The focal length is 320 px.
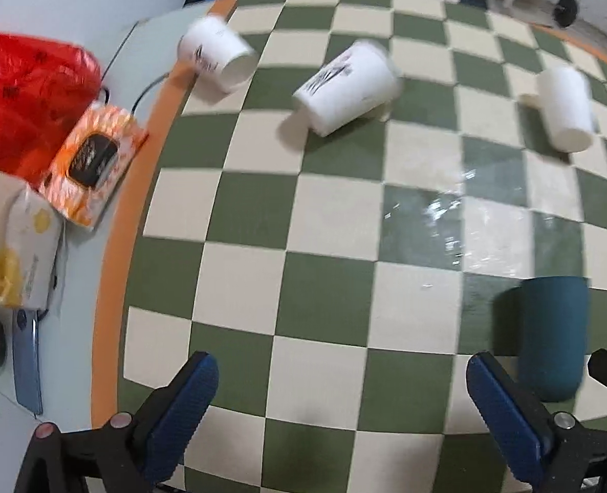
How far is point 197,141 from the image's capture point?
31.9cm

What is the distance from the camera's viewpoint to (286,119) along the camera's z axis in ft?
1.024

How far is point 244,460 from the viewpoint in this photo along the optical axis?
0.234 meters

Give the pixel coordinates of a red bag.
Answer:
(16, 100)

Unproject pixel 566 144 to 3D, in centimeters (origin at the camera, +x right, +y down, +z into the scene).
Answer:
(29.0, -12.2, 24.9)

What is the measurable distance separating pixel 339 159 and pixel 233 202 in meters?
0.109

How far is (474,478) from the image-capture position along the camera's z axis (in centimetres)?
20.2

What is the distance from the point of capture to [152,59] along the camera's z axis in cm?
37.7

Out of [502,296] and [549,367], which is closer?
[549,367]

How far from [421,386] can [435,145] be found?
0.231 m

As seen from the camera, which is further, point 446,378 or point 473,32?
point 473,32

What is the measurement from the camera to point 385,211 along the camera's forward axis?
10.84 inches

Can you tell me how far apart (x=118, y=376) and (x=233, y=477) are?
15.3 centimetres

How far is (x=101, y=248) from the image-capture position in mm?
306

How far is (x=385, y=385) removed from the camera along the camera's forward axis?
0.238 m

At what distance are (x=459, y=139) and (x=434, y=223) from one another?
102 millimetres

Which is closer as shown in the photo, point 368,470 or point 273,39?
point 368,470

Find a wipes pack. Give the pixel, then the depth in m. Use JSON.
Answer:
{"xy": [94, 164], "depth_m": 0.275}

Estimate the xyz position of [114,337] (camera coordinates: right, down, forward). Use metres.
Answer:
(-0.201, 0.091, 0.277)
